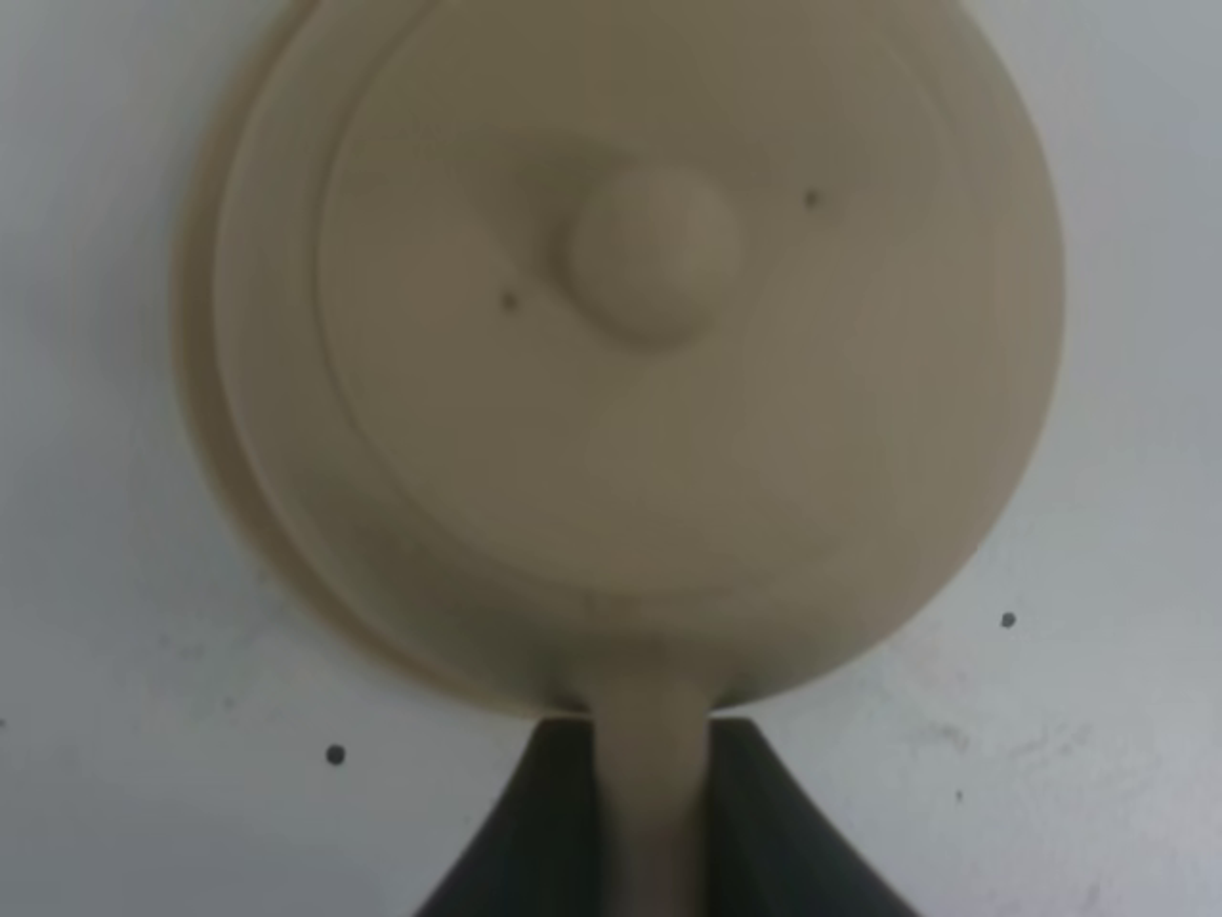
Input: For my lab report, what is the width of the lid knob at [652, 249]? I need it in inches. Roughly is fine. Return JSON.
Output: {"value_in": 1}
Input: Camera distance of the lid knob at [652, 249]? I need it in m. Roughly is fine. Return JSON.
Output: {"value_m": 0.16}
